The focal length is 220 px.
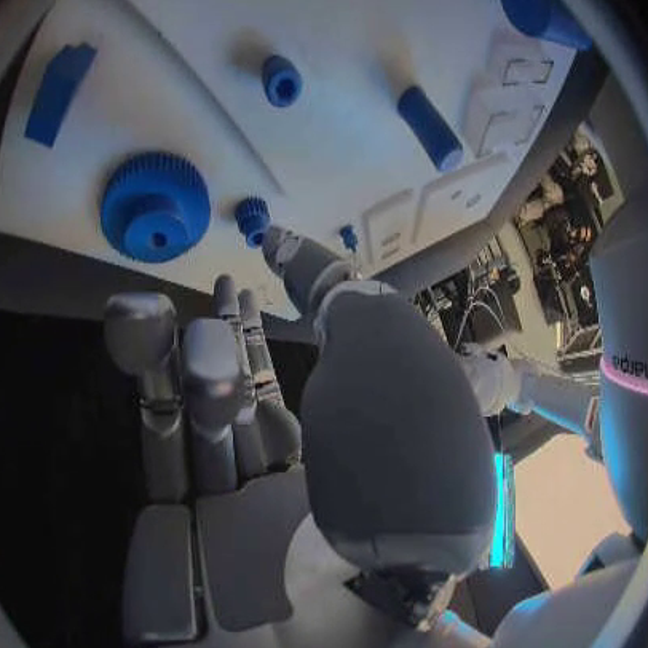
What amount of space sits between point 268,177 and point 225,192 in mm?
27

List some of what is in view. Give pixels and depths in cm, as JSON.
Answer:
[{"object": "gear", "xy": [157, 205], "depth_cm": 7.6}]

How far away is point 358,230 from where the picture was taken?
22.0 centimetres

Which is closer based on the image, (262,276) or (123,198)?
(123,198)

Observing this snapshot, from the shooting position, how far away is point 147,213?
0.073 meters

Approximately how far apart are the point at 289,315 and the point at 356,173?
0.243m

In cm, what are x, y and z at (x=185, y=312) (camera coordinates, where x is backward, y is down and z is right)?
(-21.6, -1.3, -15.7)

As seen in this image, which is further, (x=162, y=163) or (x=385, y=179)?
(x=385, y=179)

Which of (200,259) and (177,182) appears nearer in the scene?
(177,182)

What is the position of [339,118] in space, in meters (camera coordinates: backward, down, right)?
(-0.102, -0.092, 0.010)

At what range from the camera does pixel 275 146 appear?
0.103 m

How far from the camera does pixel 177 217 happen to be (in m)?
0.086

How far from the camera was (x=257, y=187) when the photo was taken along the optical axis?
0.123 meters

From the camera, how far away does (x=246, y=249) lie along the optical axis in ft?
0.559

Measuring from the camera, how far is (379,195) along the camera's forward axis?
0.594 ft

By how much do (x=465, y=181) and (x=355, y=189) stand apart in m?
0.137

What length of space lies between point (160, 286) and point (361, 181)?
0.185 m

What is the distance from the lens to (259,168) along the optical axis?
0.112 metres
